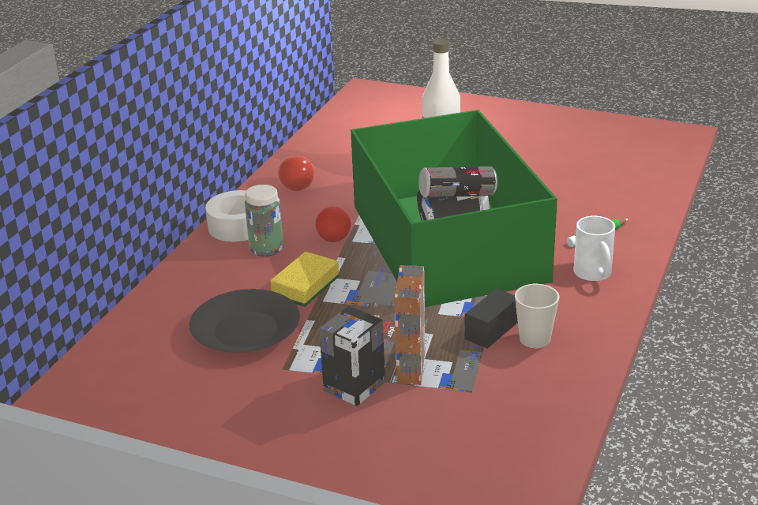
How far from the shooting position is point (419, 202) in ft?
7.121

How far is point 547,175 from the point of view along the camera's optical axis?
7.917ft

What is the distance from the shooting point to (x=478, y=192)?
6.889 ft

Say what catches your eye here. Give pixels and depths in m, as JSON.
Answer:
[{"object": "sponge", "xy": [305, 278], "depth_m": 2.047}, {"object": "can", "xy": [457, 181], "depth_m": 2.076}]

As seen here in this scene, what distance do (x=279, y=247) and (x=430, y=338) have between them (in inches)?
15.40

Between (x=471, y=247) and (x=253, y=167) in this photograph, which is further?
(x=253, y=167)

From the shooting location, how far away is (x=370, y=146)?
226.2cm

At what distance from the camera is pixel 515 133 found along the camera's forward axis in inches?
101.70

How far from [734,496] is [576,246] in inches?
36.65

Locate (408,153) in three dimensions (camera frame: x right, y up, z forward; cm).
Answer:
(5.8, 19.4, 229.4)

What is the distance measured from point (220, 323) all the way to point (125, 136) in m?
0.391

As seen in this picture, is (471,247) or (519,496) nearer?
(519,496)

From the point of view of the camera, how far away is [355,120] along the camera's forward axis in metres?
2.668

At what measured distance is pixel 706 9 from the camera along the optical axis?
5.261 metres

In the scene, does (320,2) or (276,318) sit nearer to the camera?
(276,318)

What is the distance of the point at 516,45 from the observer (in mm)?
4979

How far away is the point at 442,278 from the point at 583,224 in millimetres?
283

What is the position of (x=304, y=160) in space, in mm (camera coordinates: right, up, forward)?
(-151, 186, 2362)
